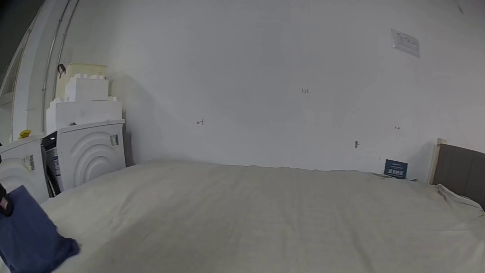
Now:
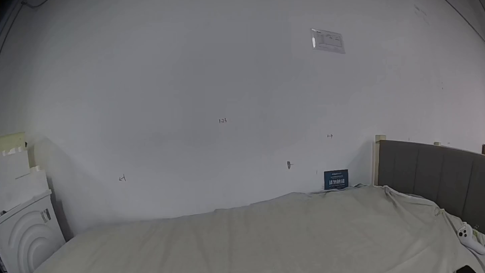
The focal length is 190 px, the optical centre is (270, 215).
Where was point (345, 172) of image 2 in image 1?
[405, 165]
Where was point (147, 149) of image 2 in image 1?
[230, 101]
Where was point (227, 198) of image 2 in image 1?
[293, 161]
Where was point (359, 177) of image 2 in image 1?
[417, 174]
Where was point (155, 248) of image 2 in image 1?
[226, 177]
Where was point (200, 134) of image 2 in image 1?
[282, 98]
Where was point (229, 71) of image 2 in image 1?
[316, 50]
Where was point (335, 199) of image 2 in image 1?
[393, 182]
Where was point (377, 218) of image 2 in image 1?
[428, 202]
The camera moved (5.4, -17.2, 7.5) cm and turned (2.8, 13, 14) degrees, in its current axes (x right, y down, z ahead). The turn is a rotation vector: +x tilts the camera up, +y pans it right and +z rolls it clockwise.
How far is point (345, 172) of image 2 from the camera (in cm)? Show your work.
In image 1: (405, 165)
Lens distortion: too large to triangulate
Depth ≈ 113.7 cm
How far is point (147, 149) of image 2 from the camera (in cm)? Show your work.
In image 1: (230, 101)
Lens distortion: too large to triangulate
Depth ≈ 85.2 cm
